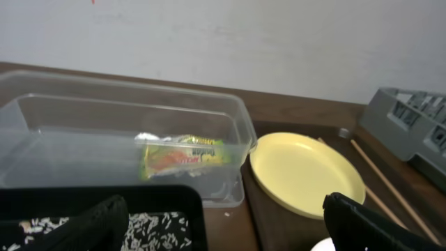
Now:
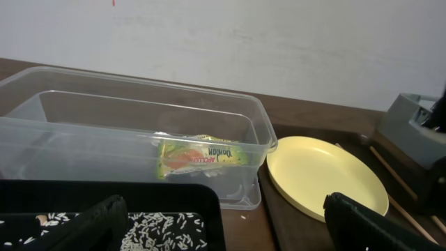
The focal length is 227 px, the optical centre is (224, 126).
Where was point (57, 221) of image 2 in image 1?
[41, 227]
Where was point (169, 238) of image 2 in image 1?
[154, 238]
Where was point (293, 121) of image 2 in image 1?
[277, 117]
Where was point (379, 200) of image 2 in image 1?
[356, 189]
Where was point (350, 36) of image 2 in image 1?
[332, 32]
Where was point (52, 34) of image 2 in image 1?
[29, 33]
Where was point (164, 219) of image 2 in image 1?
[149, 220]
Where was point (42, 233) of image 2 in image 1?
[27, 240]
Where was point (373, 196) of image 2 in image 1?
[351, 186]
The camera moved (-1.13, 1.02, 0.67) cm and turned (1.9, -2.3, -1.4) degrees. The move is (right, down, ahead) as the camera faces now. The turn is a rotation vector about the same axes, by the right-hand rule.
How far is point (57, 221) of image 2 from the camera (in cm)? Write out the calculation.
In image 1: (41, 227)
Lens distortion: small
Without the rotation = (41, 227) rotated by (-1.9, 2.3, 1.4) degrees = (51, 228)
Parallax in y = 228 − 221 = 7 px, too small to triangulate
Estimated depth ≈ 23.0 cm
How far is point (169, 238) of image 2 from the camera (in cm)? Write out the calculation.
In image 1: (154, 238)
Lens distortion: small
Without the rotation = (154, 238) rotated by (-1.9, 2.3, 1.4) degrees = (160, 244)
Parallax in x = 160 − 169 = -9 px, too small to triangulate
Estimated depth ≈ 23.8 cm
